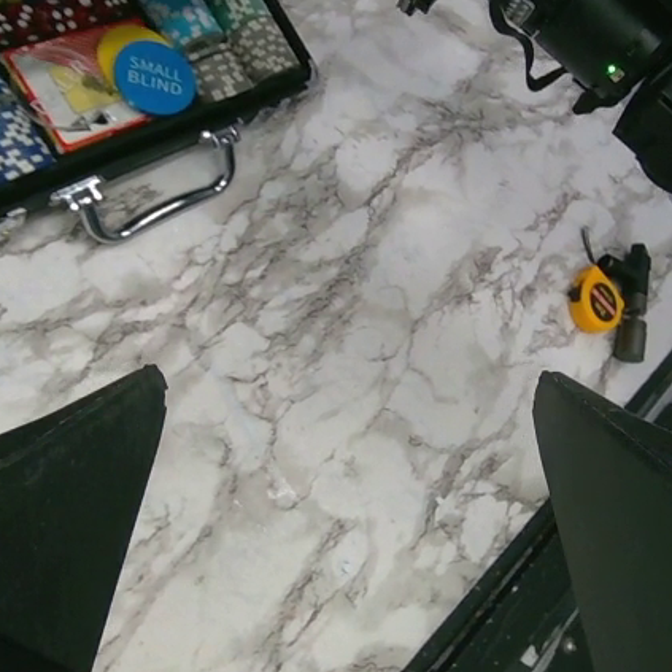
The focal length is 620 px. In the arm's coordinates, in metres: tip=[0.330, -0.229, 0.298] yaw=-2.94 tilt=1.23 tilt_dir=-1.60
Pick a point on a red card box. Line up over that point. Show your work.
Red card box: pixel (54, 77)
Where the gripper would land: (125, 452)
Offset right in the picture ~ -0.071 m
Offset up in the picture ~ 0.213 m
Picture right, in the arm's axes = (cos(yaw), sin(yaw)) = (cos(-2.94), sin(-2.94)) = (-0.980, -0.200)
Picture up, in the arm's axes = (-sin(yaw), cos(yaw)) = (0.200, -0.980)
Move = offset right * picture right + offset up * picture up = -0.071 * (-0.980, -0.200) + 0.213 * (0.200, -0.980) = (0.112, -0.195) m
Goal = tip + move = (0.330, -0.229) + (0.112, -0.195) = (0.442, -0.424) m
Distance to move = sqrt(0.112**2 + (-0.195)**2) = 0.225 m
Lined up before moving (within 0.02 m)? 0.225 >= 0.02, so no
